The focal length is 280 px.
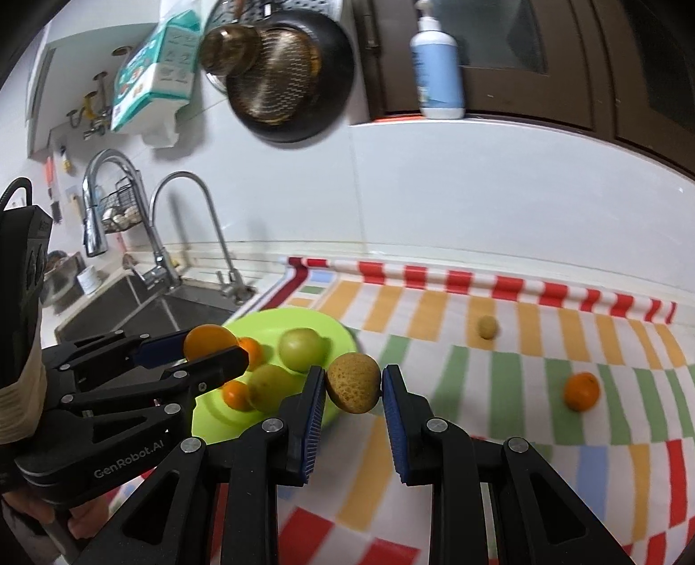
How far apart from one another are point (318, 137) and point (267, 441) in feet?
1.329

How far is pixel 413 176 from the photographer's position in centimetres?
35.4

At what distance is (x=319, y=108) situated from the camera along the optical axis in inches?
12.63

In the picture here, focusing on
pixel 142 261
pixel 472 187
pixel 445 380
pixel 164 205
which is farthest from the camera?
pixel 142 261

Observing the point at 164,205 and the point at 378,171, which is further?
the point at 164,205

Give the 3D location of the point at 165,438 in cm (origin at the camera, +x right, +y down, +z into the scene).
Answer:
(-6.8, 5.6, 7.3)

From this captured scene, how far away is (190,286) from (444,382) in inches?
23.28

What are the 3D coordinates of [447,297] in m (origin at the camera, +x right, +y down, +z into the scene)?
(0.147, 0.021, 0.386)

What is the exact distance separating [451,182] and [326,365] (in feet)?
0.925

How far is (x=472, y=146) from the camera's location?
0.973ft

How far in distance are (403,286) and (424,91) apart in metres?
0.293

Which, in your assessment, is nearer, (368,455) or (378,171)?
(368,455)

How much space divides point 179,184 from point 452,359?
2.203 feet

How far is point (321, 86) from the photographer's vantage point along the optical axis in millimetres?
294

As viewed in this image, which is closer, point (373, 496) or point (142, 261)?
point (373, 496)

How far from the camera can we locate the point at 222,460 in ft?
0.201

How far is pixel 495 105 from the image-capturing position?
301mm

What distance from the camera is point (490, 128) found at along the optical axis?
27.3 cm

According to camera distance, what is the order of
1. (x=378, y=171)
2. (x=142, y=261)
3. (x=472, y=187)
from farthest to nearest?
1. (x=142, y=261)
2. (x=378, y=171)
3. (x=472, y=187)

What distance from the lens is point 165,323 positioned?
18.92 inches

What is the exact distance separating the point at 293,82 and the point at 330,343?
1.135 feet

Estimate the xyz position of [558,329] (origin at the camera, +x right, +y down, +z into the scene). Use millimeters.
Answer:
(282, 59, 284)

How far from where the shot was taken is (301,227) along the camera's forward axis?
1.565 ft
